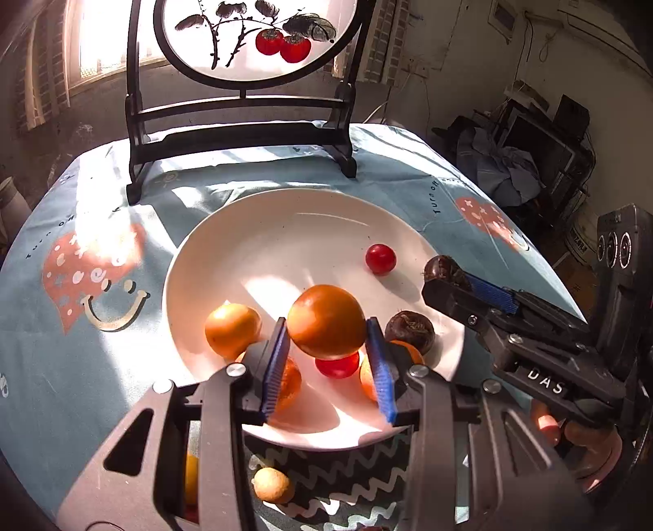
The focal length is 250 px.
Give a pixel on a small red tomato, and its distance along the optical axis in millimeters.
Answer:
(380,258), 237 millimeters

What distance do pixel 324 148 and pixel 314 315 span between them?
42.6 centimetres

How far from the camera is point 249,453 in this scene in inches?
4.90

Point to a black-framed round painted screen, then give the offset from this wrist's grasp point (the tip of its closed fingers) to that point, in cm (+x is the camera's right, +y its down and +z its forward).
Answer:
(243,133), offset (-13.0, -23.1, 21.3)

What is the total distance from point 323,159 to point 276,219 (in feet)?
0.687

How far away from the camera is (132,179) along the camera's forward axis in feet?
0.860

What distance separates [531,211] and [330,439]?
102.3 cm

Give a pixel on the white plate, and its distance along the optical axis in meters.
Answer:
[286,229], 0.265 meters

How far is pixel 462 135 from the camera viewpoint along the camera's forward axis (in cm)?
90.6

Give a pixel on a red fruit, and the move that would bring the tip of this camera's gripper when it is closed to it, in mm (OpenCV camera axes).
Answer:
[338,366], offset (8, 37, 28)

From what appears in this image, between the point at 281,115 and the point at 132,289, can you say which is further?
the point at 281,115

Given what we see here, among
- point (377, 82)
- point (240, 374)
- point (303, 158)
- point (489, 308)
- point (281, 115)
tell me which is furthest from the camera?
point (281, 115)

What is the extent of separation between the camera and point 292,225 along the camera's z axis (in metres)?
0.269

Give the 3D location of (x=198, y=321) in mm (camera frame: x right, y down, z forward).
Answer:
(-100, 48, 173)

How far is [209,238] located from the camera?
217 mm

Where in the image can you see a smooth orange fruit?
(327, 313)

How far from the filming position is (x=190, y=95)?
2.204 ft

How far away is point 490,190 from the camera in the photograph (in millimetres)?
833

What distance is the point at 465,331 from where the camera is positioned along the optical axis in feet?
0.727

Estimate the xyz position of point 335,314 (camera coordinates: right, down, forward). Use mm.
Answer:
(4, 25, 111)

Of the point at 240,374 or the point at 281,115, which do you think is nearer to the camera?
the point at 240,374

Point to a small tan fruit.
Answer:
(272, 484)

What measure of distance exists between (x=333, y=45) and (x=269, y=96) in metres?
0.125
